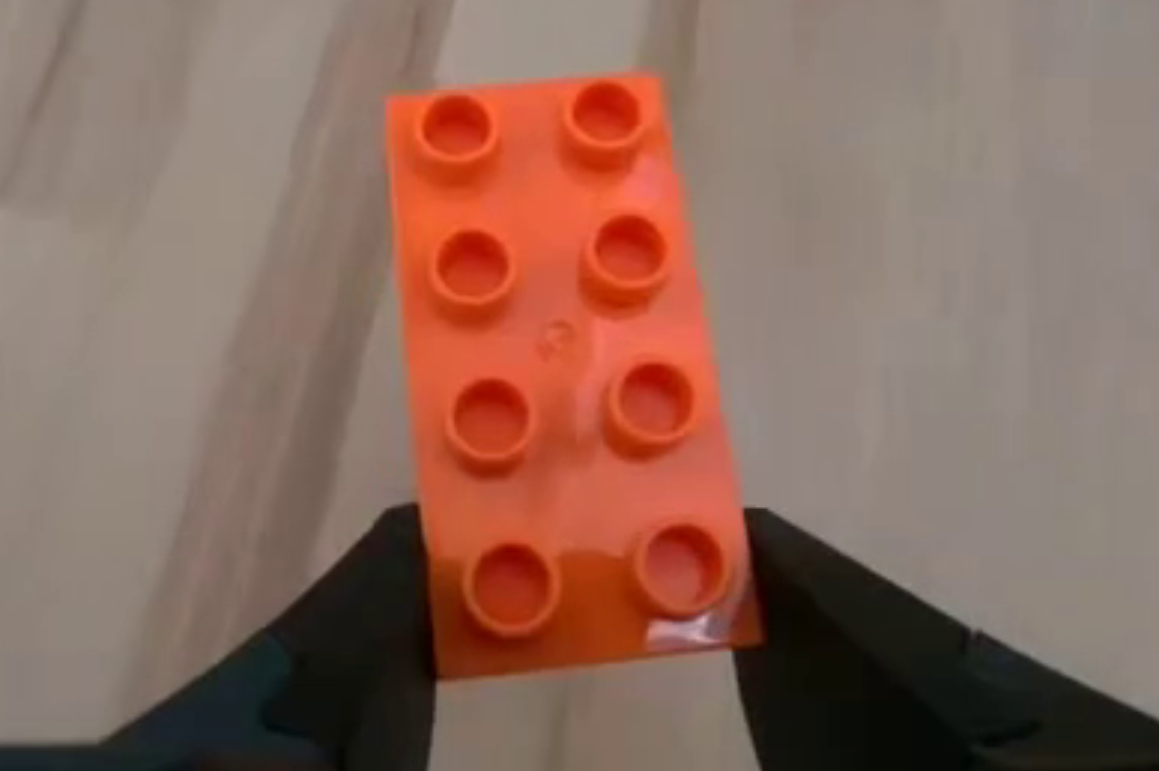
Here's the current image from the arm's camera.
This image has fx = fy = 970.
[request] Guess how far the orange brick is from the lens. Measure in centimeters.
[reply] approximately 10 cm
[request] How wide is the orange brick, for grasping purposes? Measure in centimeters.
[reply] approximately 3 cm
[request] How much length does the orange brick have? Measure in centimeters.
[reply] approximately 6 cm
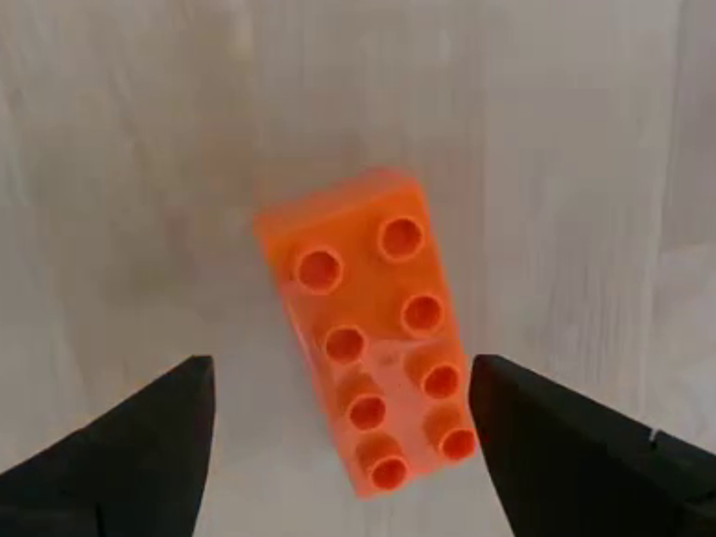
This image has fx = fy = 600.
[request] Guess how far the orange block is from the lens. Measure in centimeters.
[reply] approximately 11 cm
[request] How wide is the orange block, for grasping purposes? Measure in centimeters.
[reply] approximately 3 cm
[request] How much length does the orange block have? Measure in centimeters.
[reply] approximately 6 cm
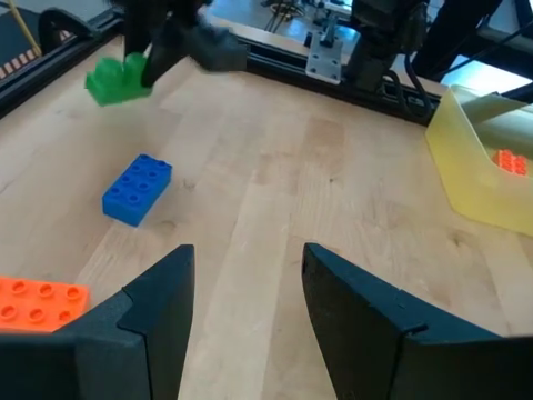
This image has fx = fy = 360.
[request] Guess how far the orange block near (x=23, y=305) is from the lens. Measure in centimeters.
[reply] approximately 21 cm
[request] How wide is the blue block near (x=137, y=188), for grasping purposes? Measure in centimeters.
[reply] approximately 4 cm
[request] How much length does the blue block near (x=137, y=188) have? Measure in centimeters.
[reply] approximately 6 cm
